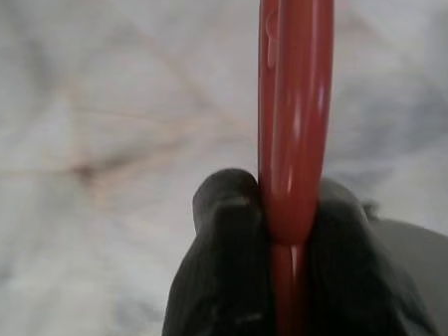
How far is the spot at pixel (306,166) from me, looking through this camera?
6.5 cm
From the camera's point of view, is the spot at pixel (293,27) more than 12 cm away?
no
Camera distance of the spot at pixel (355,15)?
61.2 cm
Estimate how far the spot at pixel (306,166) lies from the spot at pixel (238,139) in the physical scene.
56.0 cm
